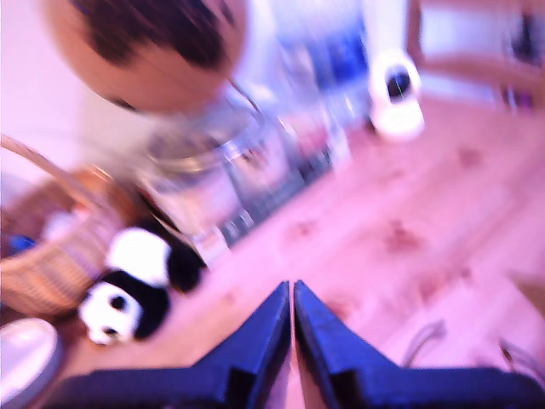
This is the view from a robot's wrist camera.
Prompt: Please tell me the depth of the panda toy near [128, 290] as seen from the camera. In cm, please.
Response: 47.0

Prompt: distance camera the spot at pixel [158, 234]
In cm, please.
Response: 53.1

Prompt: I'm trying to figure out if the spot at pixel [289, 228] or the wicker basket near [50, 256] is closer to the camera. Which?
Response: wicker basket near [50, 256]

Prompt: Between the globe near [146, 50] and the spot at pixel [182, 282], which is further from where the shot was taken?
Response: spot at pixel [182, 282]

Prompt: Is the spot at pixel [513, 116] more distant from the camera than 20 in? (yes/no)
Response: yes

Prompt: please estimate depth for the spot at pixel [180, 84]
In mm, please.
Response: 447

